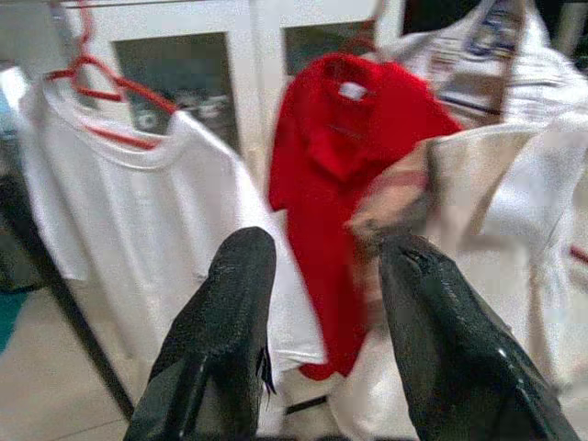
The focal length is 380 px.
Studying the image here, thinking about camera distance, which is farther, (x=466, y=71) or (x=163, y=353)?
(x=466, y=71)

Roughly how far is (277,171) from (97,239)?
10.44 inches

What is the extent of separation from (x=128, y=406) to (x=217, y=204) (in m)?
0.41

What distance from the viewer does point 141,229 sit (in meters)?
0.43

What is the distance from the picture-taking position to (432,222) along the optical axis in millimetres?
309

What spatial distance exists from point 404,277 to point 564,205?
0.781 ft

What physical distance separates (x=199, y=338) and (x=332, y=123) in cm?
43.7

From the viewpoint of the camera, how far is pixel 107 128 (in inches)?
15.19

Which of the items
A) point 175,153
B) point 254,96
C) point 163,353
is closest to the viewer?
point 163,353

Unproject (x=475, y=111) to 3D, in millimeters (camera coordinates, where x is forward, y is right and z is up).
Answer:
(479, 231, 148)

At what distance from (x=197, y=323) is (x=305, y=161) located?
1.513 ft

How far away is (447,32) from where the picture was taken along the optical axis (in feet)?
1.45

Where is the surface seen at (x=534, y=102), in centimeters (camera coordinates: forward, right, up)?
(41.2, 26.5, 13.8)

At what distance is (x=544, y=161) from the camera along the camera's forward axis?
247mm

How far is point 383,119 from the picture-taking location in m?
0.41

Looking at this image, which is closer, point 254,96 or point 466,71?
point 466,71

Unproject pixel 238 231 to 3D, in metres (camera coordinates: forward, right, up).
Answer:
(0.095, -0.015, -0.002)

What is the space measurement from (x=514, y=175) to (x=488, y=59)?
265 millimetres

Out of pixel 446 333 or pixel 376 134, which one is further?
pixel 376 134

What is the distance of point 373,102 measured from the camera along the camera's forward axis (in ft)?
1.35

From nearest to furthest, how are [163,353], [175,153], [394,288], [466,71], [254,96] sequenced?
1. [163,353]
2. [394,288]
3. [175,153]
4. [466,71]
5. [254,96]

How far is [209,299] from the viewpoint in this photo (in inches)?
2.75

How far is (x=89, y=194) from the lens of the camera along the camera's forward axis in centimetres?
45.1
